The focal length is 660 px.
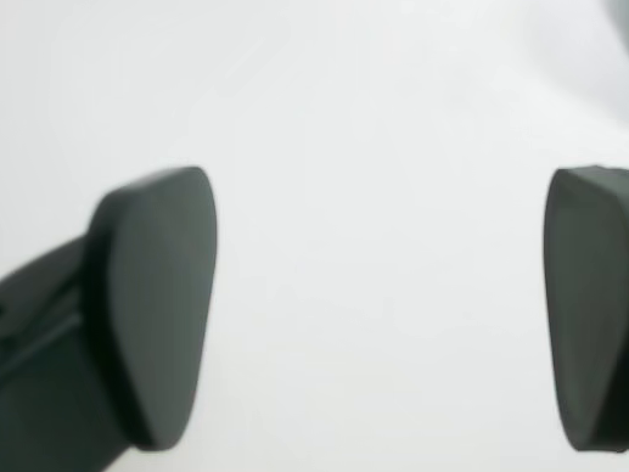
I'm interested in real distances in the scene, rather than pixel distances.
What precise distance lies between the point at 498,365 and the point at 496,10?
0.154m

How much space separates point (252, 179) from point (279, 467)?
0.106 m

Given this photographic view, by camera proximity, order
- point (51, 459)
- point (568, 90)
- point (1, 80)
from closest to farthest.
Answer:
1. point (51, 459)
2. point (568, 90)
3. point (1, 80)

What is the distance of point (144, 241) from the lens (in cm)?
9.3

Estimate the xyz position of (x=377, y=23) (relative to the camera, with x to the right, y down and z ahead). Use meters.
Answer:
(0.028, -0.090, 0.281)

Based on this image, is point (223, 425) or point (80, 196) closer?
point (223, 425)

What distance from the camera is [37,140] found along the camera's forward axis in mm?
285

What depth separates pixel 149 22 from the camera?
0.310 metres

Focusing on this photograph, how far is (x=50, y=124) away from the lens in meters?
0.289

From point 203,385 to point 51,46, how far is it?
0.185 meters

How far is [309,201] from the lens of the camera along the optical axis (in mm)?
241

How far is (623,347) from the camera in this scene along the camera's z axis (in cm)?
7.6

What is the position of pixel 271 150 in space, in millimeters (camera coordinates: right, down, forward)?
(-15, -32, 257)

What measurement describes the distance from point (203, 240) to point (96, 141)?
0.607 ft

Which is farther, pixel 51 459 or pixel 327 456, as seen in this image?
pixel 327 456

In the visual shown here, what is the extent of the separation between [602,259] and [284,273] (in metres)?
0.154

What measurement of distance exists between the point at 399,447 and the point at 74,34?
0.238m

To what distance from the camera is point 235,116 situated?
0.886ft

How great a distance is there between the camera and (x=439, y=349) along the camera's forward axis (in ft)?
0.666

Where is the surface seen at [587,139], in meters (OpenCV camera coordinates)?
(0.098, -0.035, 0.229)

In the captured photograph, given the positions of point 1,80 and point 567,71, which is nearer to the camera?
point 567,71

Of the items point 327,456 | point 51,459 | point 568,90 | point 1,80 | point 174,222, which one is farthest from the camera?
point 1,80

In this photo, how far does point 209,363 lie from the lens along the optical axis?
0.218 metres
